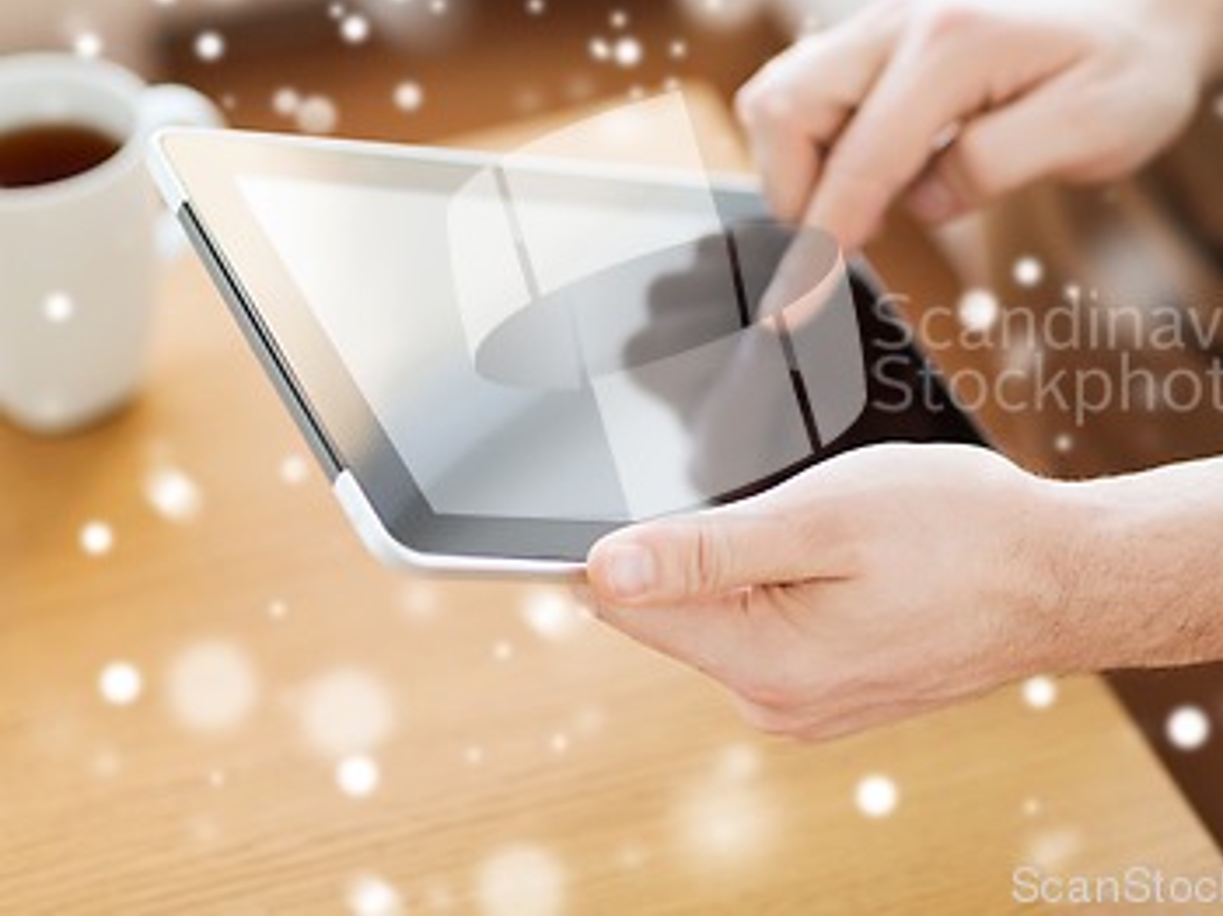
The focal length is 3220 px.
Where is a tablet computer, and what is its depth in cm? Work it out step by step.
Pixel: (539, 340)
Endpoints: (204, 263), (973, 424)
Size in the image = √((973 − 204)² + (424 − 263)²) = 786 px
Real size ≈ 21.0 cm
Depth = focal length × real size / size in the image = 3220 × 21.0 / 786 = 86.0 cm
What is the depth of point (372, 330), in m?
0.844
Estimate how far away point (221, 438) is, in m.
0.935
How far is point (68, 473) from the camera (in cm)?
92.2
